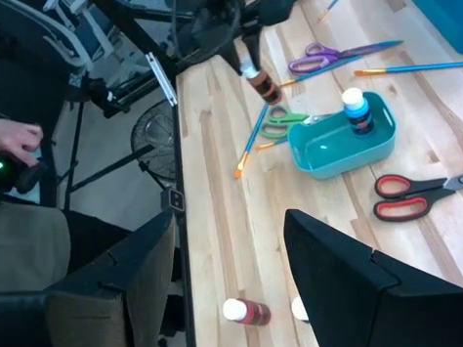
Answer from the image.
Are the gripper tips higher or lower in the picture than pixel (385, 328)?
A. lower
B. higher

B

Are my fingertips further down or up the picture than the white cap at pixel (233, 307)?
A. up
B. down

A

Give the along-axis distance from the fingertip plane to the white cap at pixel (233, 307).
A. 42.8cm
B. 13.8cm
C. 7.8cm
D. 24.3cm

D

